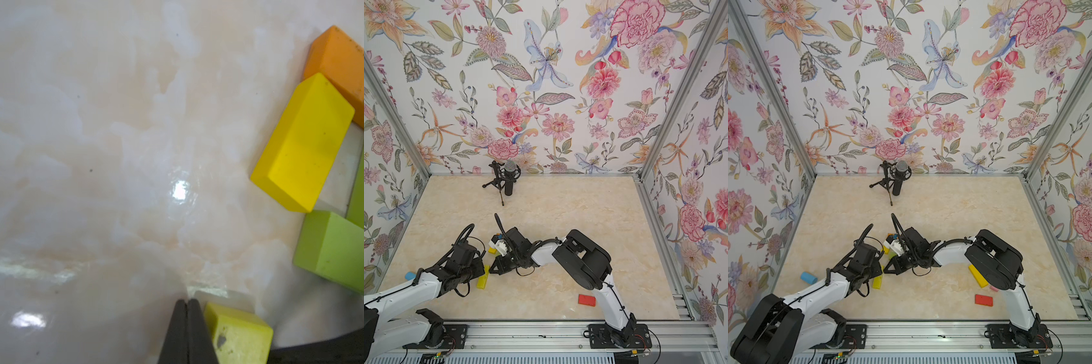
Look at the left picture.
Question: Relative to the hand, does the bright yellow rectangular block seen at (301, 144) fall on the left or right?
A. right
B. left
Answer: A.

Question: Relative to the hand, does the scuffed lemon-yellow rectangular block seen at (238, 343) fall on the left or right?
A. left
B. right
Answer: B.

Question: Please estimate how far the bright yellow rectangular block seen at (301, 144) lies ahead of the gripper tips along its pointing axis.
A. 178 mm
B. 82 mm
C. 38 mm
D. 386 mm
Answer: C.

